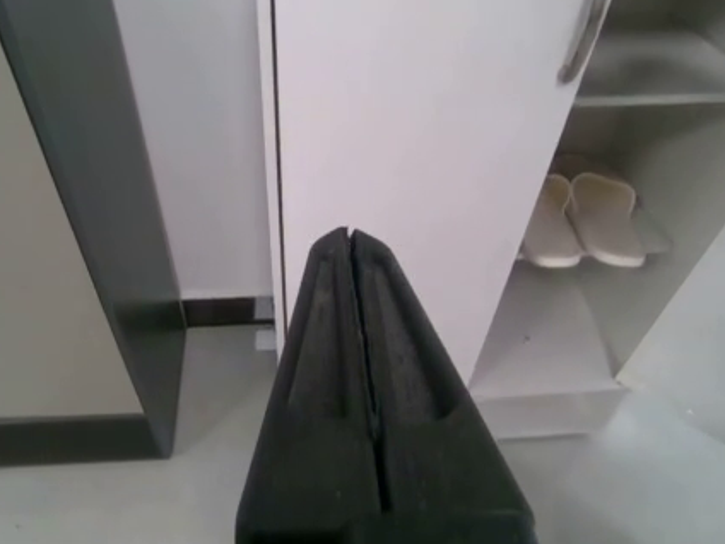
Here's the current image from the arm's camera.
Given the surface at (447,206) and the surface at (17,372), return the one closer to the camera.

the surface at (447,206)

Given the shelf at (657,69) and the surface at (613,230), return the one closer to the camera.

the shelf at (657,69)

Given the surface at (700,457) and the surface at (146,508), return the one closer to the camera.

the surface at (146,508)

